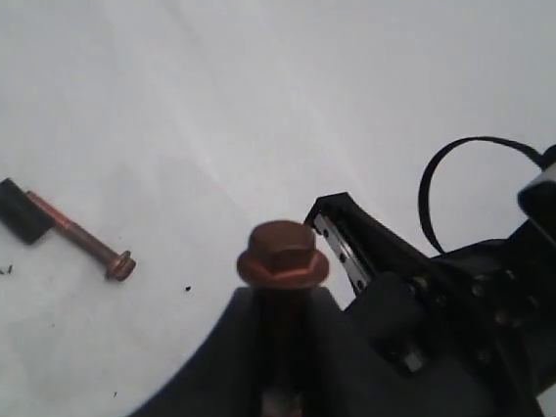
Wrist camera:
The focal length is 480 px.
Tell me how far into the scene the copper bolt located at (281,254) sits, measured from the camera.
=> That's 103 millimeters.
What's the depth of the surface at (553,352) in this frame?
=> Its depth is about 188 millimeters.
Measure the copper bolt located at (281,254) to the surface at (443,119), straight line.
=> I'd say 638 millimeters.
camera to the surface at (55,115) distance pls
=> Looks like 320 millimeters.
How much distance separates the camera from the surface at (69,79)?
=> Roughly 346 millimeters from the viewpoint.
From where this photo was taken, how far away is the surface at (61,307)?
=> 261 millimeters.
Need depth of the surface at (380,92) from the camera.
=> The depth is 708 millimeters.
